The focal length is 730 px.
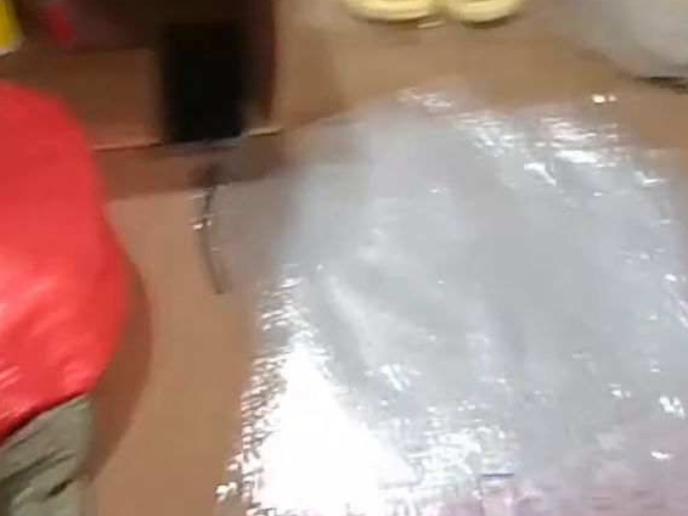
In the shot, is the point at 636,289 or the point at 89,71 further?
the point at 89,71

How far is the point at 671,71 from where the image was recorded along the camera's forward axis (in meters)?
0.928

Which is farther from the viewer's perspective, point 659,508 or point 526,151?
point 526,151

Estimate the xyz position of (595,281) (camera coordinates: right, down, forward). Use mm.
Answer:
(203, 19, 593)

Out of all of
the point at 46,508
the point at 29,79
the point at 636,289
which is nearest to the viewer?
the point at 46,508

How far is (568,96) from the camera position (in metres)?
0.763

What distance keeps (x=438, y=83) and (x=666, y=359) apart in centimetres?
38.9

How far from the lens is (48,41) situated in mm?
786

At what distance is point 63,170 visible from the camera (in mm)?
518

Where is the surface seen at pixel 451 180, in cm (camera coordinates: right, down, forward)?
(9.8, -7.0, 66.1)

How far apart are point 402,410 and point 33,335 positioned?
26.2 cm

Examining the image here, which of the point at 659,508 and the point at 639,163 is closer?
the point at 659,508

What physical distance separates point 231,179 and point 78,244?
0.178 meters

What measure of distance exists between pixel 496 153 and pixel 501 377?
0.766ft

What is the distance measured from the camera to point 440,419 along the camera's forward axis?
1.697 ft

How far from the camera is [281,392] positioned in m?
0.529

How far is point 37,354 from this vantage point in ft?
1.617

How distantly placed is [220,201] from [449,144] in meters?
0.220

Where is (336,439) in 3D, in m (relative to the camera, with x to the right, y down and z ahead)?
(-0.006, 0.127, 0.509)

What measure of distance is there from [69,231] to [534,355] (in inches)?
13.90

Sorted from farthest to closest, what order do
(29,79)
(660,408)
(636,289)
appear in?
(29,79), (636,289), (660,408)

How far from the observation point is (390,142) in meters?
0.685

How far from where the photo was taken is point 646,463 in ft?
1.629
